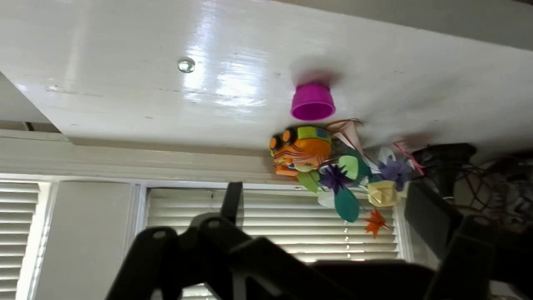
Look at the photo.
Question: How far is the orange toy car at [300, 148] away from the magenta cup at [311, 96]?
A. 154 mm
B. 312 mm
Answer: A. 154 mm

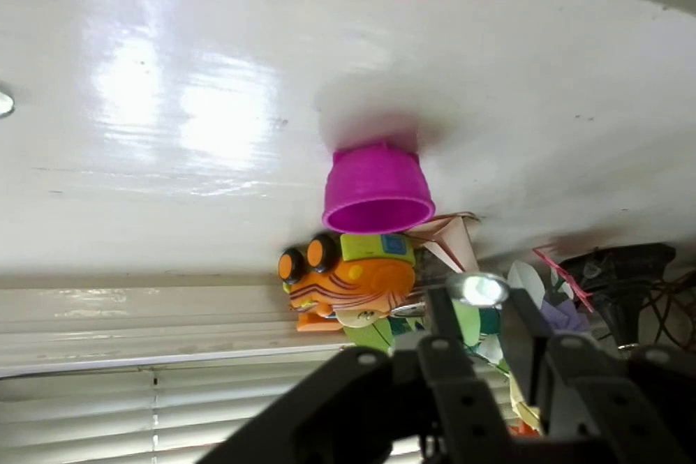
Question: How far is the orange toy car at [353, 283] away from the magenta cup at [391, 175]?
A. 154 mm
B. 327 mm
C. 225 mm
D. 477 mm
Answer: A. 154 mm

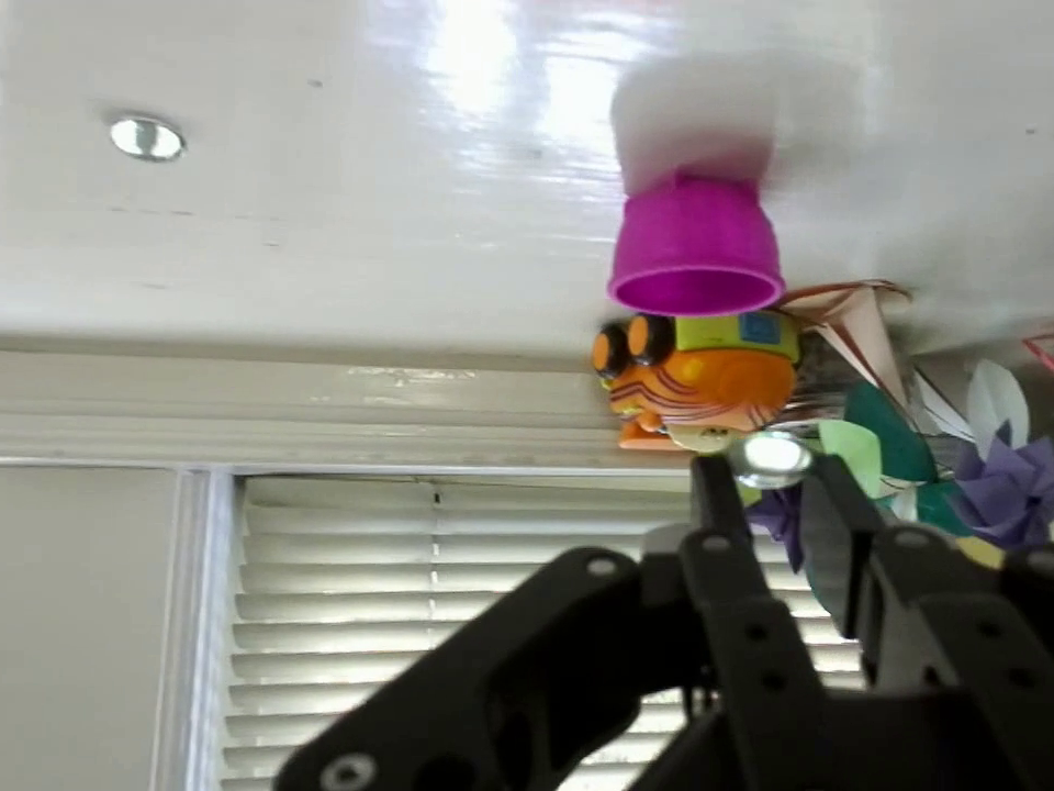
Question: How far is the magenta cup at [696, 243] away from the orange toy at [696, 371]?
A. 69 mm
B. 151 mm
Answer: B. 151 mm

